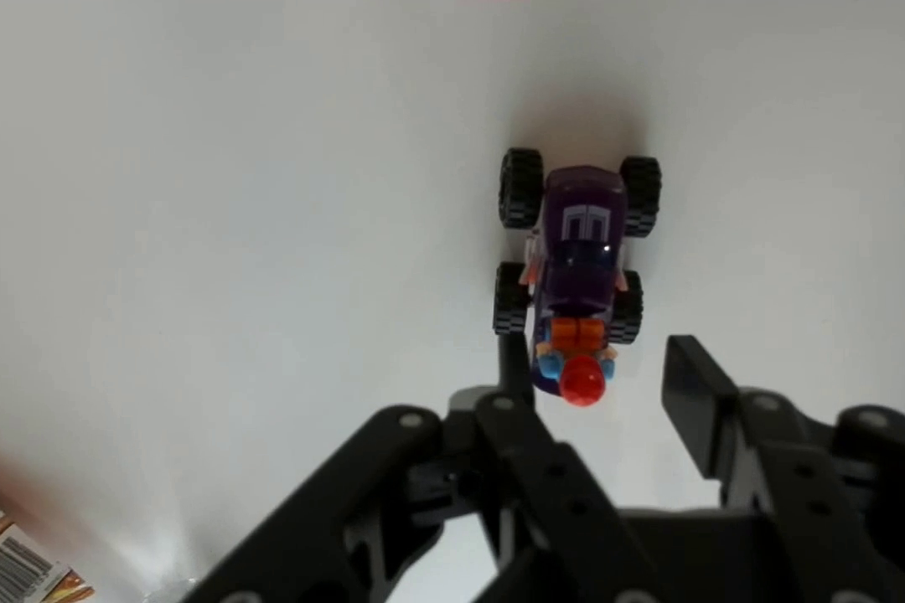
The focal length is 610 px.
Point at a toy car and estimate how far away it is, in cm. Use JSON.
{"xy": [586, 208], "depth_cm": 18.4}
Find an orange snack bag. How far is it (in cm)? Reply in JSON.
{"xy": [1, 568], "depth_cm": 25.7}
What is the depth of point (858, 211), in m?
0.220
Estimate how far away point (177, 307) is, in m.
0.246
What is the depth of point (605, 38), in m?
0.204
